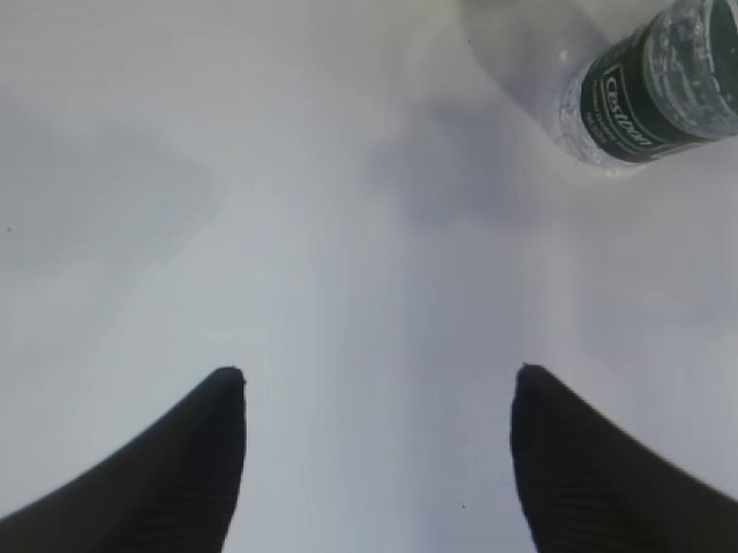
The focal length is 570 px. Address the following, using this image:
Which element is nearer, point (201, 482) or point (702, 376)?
point (201, 482)

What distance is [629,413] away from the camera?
297 millimetres

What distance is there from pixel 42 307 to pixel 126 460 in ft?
0.71

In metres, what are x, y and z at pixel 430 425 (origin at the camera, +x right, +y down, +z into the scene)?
(0.031, 0.084, 0.285)

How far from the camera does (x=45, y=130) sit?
26.8 cm

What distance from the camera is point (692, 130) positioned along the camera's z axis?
21.8cm

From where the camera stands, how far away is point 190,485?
88 mm

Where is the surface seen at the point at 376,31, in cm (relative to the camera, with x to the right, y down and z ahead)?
(0.4, -11.4, 28.6)

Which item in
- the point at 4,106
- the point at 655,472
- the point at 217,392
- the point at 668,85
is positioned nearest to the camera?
the point at 655,472

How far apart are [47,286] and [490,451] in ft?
0.75

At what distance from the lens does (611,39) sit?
30.0 centimetres

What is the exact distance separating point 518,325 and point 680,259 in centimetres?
9.5

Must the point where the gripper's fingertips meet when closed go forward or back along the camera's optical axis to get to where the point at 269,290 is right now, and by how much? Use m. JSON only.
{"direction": "forward", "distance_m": 0.157}

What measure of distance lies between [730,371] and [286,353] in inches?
9.22

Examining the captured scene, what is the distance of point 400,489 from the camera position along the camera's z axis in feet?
0.93

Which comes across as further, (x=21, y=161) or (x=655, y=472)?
(x=21, y=161)

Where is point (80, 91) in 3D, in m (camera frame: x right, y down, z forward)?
(-0.136, -0.079, 0.270)

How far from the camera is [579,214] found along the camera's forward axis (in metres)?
0.30

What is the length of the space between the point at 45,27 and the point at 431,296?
224 mm

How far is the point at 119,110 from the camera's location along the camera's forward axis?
0.890 feet

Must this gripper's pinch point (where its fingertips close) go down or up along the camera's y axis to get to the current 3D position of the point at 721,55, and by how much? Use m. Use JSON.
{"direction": "up", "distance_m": 0.098}

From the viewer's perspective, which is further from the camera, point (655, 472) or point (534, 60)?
point (534, 60)

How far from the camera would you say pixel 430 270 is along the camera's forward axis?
287 millimetres

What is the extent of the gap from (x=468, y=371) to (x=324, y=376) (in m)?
0.07

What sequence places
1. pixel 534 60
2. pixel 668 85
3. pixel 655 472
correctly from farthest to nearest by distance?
pixel 534 60 > pixel 668 85 > pixel 655 472

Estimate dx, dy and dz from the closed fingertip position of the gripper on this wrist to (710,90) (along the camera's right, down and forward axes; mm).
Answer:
(115, -89, 76)

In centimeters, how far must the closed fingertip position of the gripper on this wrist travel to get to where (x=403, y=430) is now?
17.3
